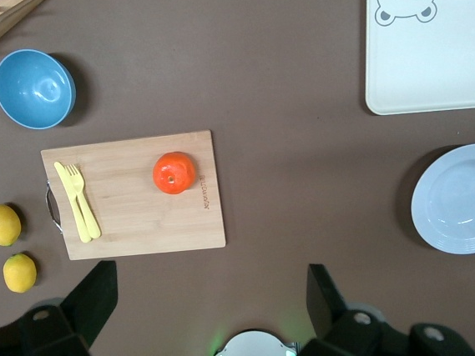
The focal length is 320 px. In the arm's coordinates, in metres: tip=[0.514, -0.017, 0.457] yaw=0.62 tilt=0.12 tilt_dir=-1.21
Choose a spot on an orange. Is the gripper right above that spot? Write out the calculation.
Orange: at (174, 172)
Where the gripper would land: (234, 143)
Gap right in the image ~ -0.105 m
Gap up in the image ~ -0.038 m
Image right, in the arm's axes = (cos(yaw), sin(yaw)) = (cos(0.62), sin(0.62)) = (0.814, 0.581)
Image up, in the arm's axes = (-sin(yaw), cos(yaw)) = (-0.581, 0.814)
Move = gap right * image right + gap up * image up = -0.105 * (0.814, 0.581) + (-0.038) * (-0.581, 0.814) = (-0.063, -0.092) m
Goal = tip + move = (0.514, -0.017) + (-0.063, -0.092) = (0.451, -0.109) m
Distance to move = sqrt((-0.063)**2 + (-0.092)**2) = 0.112 m
Lined up (within 0.02 m)? 0.112 >= 0.02, so no
